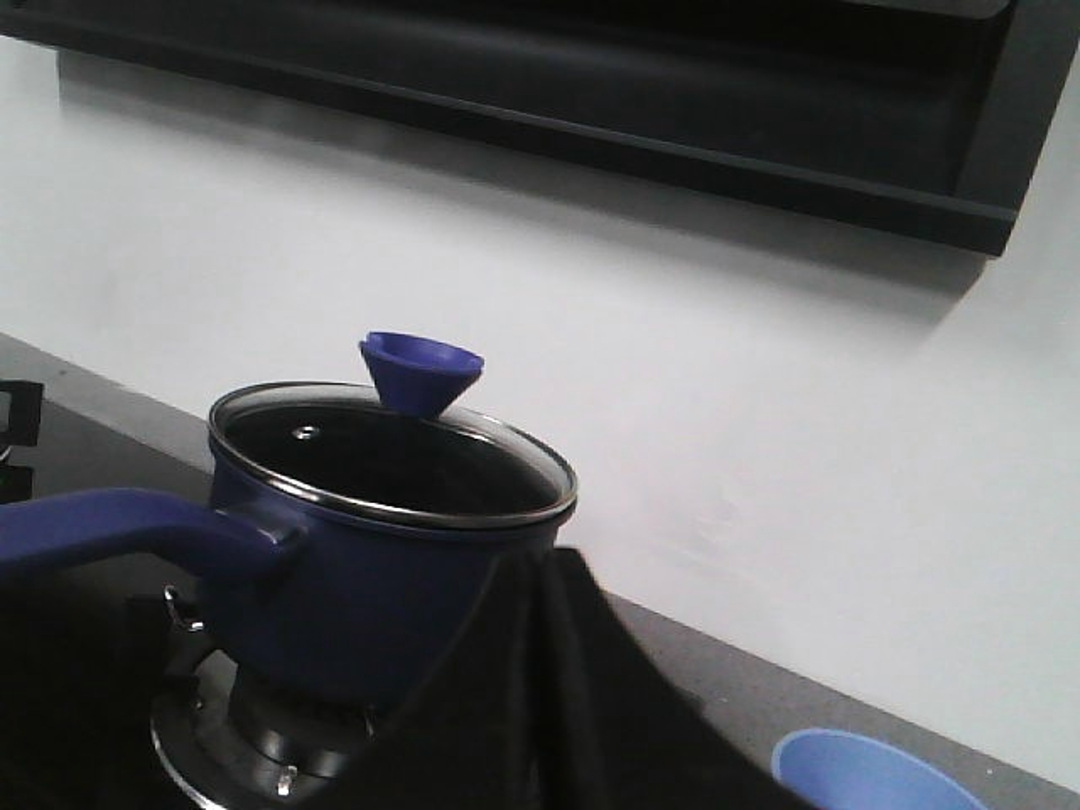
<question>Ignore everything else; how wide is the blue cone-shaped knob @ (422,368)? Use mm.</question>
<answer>approx. 50 millimeters</answer>
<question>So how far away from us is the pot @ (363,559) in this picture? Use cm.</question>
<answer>approx. 32.2 centimeters</answer>
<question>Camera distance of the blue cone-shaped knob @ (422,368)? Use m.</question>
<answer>approx. 0.374 meters</answer>
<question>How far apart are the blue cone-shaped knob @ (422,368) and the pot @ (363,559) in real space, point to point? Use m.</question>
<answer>approx. 0.093 meters</answer>
